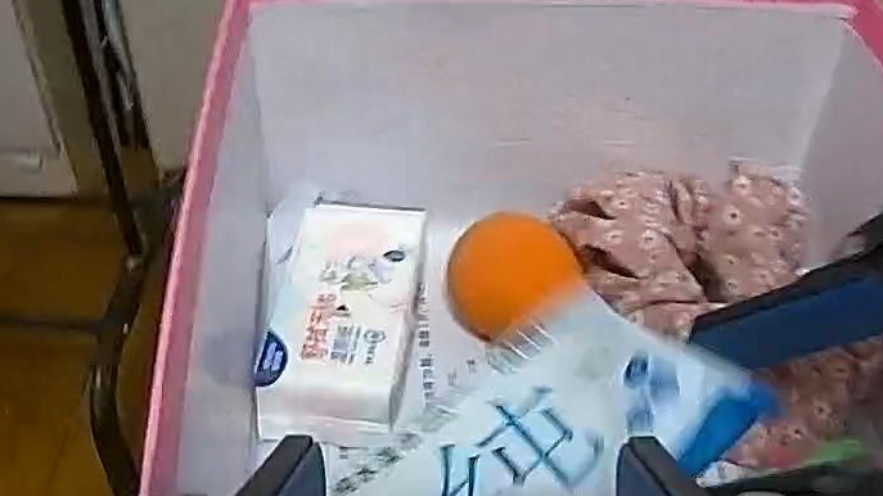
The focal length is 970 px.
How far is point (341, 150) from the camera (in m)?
0.32
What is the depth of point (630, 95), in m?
0.31
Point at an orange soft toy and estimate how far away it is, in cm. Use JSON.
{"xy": [510, 260], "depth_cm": 29.0}
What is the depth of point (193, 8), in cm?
102.3
